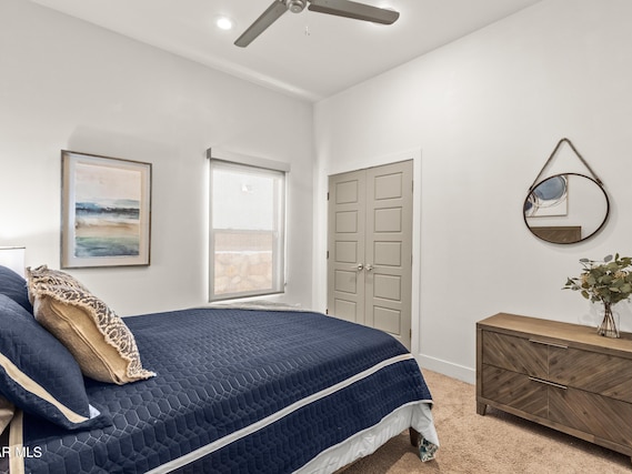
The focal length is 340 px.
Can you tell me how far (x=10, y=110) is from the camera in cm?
253

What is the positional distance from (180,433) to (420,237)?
270cm

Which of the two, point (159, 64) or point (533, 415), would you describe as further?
point (159, 64)

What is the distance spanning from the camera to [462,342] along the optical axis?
117 inches

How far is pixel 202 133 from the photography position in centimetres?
350

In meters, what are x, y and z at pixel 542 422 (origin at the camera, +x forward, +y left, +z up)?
(2.11, -1.40, -1.14)

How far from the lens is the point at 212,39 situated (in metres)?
3.05

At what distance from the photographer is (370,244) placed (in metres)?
3.79

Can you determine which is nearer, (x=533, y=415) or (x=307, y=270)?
(x=533, y=415)

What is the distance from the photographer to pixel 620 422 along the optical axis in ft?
6.00

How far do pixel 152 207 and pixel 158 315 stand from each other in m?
1.23

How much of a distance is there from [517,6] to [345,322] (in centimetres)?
270

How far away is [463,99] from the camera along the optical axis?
299 centimetres

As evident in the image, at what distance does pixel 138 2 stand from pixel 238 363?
108 inches

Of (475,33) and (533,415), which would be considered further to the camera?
(475,33)

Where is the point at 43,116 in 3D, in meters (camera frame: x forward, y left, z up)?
(2.66, 2.08, 0.93)

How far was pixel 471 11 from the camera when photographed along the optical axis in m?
2.66

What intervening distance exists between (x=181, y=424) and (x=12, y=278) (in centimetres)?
125

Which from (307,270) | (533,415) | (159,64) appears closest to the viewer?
(533,415)

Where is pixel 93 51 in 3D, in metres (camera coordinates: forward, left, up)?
(2.86, 1.83, 1.53)

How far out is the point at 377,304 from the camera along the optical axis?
374 cm

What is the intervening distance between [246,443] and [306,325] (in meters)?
0.91

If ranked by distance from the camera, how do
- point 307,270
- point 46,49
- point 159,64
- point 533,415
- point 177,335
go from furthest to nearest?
point 307,270, point 159,64, point 46,49, point 533,415, point 177,335
